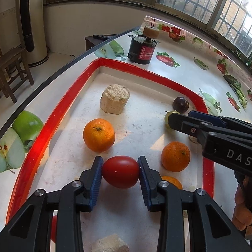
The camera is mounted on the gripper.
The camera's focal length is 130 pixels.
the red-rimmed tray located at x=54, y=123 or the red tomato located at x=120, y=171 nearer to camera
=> The red tomato, it seems.
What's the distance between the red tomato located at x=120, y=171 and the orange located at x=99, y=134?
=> Straight line: 42 millimetres.
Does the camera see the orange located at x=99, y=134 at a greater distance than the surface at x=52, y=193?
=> Yes
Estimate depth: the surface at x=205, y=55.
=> Roughly 422 millimetres.
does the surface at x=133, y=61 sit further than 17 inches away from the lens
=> No
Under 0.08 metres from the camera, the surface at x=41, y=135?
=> No
